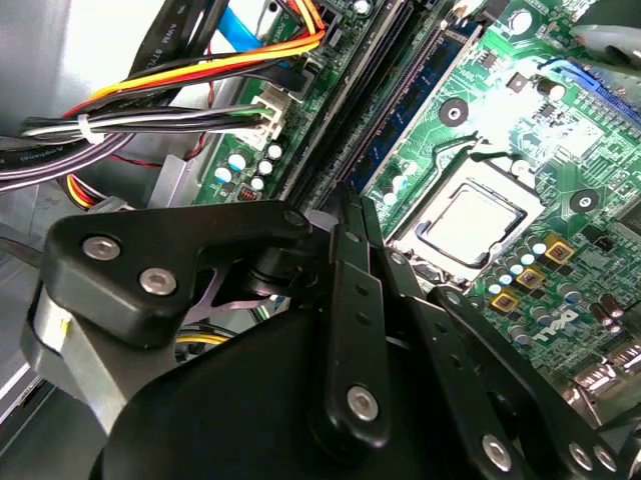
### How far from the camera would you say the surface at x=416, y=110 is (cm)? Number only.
16.4

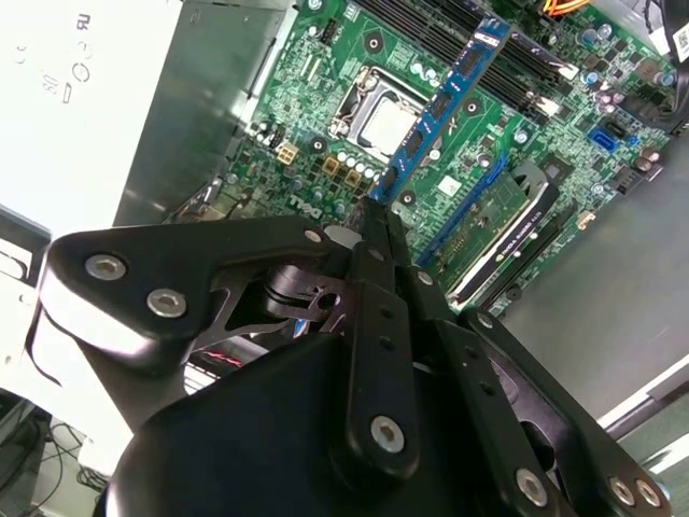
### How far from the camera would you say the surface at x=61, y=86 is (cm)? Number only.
15.7

